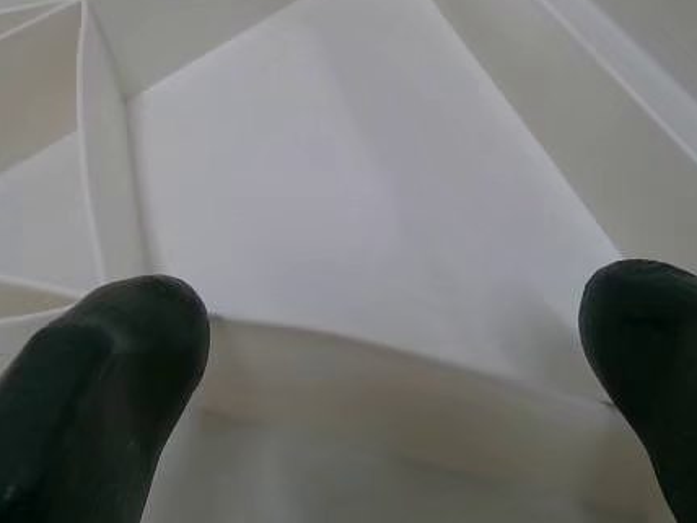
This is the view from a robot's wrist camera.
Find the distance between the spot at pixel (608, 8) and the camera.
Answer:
About 20.7 centimeters.
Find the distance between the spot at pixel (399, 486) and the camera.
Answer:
About 11.5 centimeters.
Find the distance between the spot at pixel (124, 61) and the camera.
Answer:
About 18.9 centimeters.
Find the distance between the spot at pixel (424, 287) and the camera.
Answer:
About 14.6 centimeters.
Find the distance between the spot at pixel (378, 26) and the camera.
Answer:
About 21.8 centimeters.
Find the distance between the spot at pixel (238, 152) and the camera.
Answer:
About 17.9 centimeters.
